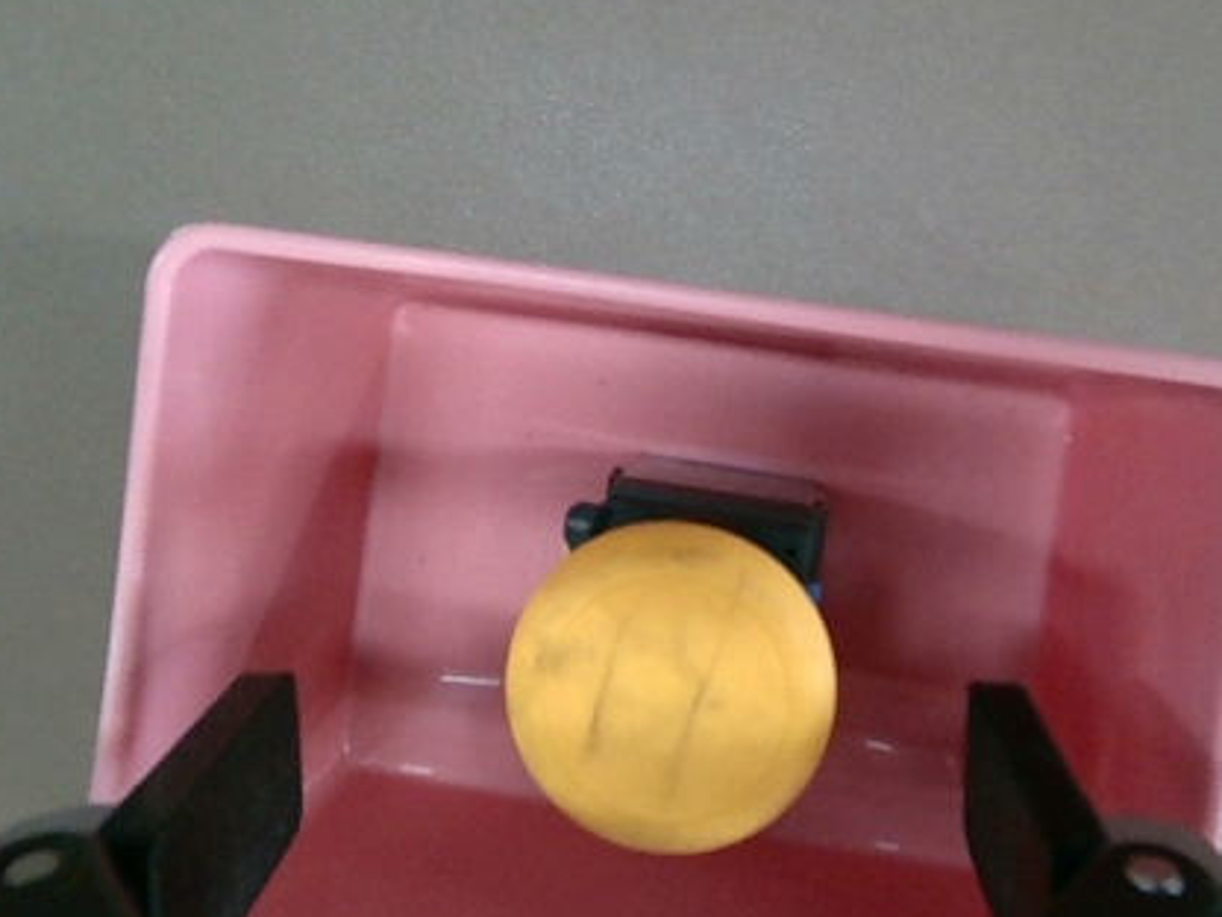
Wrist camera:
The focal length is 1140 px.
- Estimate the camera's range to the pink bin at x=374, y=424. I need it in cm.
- 21.1 centimetres
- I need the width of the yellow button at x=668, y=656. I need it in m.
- 0.038 metres
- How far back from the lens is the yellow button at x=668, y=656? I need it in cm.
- 12.9 centimetres
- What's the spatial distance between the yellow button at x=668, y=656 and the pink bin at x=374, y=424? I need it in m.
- 0.102 metres
